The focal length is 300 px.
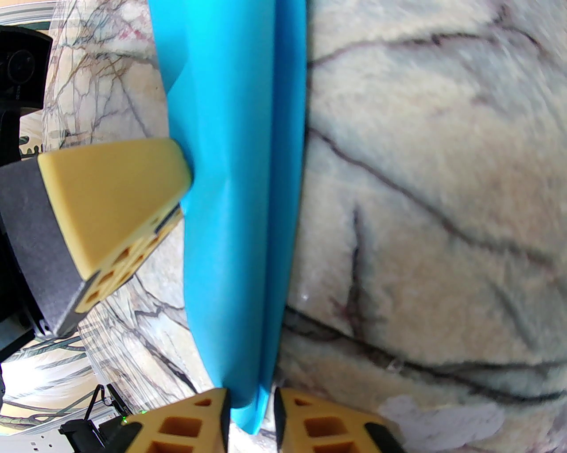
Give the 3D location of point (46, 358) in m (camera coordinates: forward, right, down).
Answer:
(0.517, -0.507, 0.311)

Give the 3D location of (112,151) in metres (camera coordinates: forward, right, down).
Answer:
(0.066, -0.036, -0.020)

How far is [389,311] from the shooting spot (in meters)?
0.06

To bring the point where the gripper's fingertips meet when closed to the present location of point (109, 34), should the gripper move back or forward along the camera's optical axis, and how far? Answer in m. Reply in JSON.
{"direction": "forward", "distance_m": 0.038}

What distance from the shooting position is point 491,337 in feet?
0.14

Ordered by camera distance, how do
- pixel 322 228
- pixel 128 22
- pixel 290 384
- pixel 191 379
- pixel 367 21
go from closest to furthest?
pixel 367 21
pixel 322 228
pixel 290 384
pixel 128 22
pixel 191 379

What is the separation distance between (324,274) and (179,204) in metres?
0.04

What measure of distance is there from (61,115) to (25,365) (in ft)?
1.99

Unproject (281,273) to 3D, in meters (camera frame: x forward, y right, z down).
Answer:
(0.074, 0.006, 0.011)

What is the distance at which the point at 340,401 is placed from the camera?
7.3 cm

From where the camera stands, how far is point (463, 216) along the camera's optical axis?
4.3 cm

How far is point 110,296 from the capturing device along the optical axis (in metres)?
0.22

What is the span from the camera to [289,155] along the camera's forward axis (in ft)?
0.21

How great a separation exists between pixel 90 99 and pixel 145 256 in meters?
0.13

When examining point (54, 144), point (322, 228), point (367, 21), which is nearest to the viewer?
point (367, 21)

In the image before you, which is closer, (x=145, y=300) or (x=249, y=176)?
(x=249, y=176)

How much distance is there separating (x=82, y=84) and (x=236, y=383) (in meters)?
0.22

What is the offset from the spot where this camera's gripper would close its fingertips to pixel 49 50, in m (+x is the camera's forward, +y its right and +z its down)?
(0.006, -0.106, -0.138)

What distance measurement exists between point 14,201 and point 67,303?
3.5cm

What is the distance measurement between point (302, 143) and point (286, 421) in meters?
0.07

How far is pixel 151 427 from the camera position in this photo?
62 mm

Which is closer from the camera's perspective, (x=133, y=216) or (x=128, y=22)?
(x=133, y=216)

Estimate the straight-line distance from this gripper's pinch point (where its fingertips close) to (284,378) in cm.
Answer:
0.7

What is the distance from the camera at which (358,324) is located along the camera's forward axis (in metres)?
0.07

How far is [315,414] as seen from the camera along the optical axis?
2.53 inches

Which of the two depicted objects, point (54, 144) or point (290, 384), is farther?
point (54, 144)

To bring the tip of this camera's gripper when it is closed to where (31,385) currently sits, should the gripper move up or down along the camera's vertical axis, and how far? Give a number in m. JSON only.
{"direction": "down", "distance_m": 0.342}
